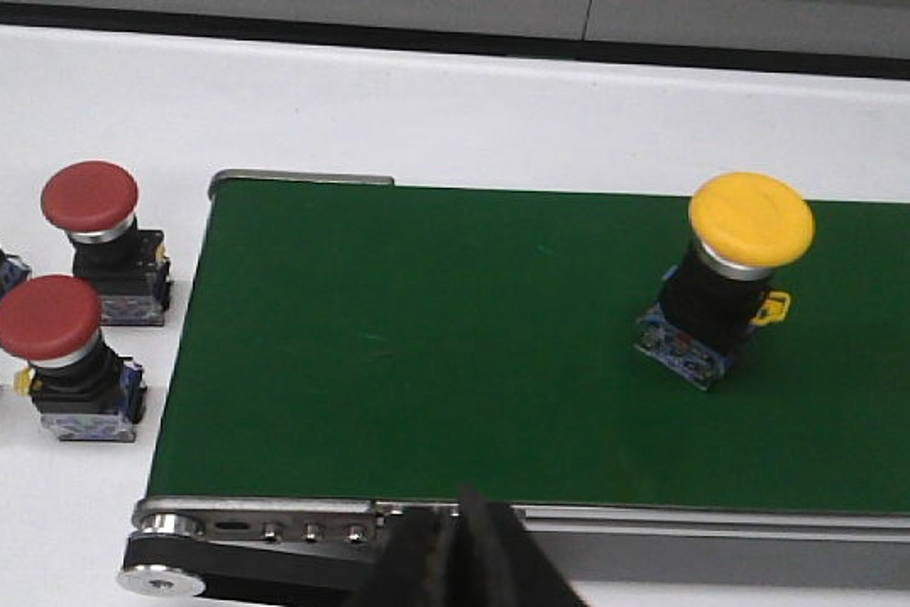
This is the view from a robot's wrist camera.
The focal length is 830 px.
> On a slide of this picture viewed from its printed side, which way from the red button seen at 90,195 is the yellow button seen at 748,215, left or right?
right
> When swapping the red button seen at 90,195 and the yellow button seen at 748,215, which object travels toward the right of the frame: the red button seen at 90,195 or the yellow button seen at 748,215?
the red button
